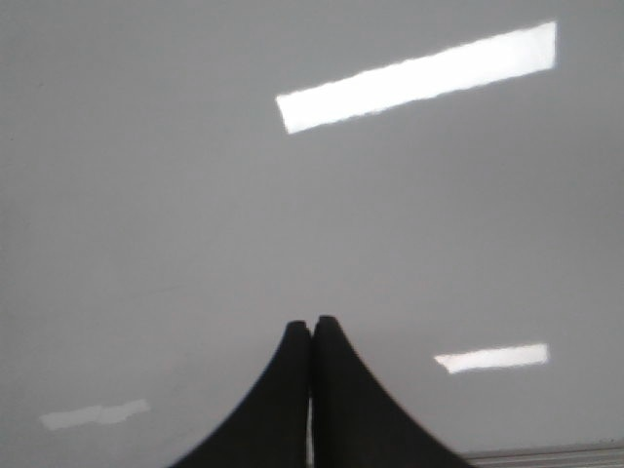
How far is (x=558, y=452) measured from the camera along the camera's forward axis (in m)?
0.20

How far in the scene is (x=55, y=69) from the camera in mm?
305

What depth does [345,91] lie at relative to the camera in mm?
260

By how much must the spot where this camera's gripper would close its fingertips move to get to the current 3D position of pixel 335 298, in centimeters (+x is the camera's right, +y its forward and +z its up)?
(0.9, 12.0, -0.6)

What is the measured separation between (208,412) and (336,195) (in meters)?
0.13

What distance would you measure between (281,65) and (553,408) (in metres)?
0.22

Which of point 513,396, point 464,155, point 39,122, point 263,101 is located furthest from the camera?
point 39,122

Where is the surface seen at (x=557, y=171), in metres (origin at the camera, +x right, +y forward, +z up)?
(0.116, 0.231, 0.025)

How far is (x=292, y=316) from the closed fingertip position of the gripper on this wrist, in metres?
0.12

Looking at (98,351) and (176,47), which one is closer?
(98,351)

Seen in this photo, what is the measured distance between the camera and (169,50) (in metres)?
0.29

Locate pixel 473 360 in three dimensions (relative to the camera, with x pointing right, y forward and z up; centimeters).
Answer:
(7.2, 22.0, -6.2)

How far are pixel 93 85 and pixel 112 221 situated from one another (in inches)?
3.53

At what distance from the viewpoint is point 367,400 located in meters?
0.08

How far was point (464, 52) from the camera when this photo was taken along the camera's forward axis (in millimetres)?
251

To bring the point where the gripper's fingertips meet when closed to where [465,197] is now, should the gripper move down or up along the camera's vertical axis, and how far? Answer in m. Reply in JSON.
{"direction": "up", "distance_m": 0.045}

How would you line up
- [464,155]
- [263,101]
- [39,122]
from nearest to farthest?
[464,155], [263,101], [39,122]

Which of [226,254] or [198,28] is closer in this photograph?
[226,254]

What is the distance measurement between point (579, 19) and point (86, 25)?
286 millimetres

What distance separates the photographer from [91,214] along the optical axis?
27.8 cm

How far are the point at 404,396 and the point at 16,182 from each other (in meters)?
0.26

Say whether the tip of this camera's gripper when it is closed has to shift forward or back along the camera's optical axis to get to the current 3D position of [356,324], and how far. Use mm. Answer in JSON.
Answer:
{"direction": "forward", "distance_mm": 116}

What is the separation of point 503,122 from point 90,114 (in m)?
0.24

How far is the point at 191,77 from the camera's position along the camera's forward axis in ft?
0.93

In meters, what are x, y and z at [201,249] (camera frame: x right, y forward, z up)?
(-0.062, 0.259, -0.014)

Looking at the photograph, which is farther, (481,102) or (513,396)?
(481,102)

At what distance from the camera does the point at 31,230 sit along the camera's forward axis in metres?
0.28
